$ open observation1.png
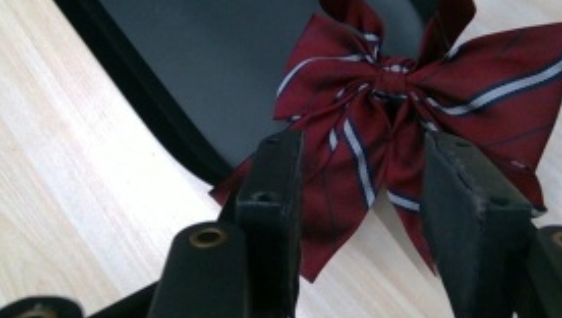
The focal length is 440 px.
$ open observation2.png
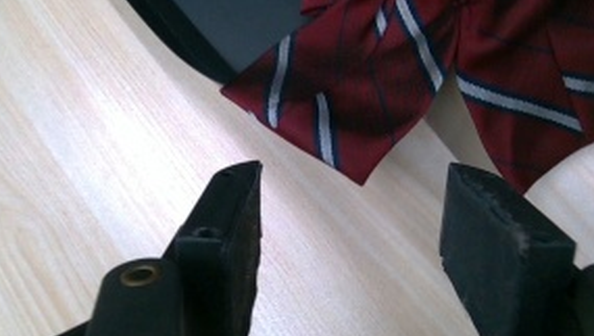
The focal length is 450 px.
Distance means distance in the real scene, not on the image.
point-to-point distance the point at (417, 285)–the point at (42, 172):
0.18 m
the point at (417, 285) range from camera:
0.17 m
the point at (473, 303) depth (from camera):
0.09 m
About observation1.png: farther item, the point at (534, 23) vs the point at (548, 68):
the point at (534, 23)
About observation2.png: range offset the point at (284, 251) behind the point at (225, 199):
0.10 m
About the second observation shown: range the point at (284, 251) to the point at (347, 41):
0.09 m
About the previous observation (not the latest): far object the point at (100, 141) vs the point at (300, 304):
the point at (100, 141)
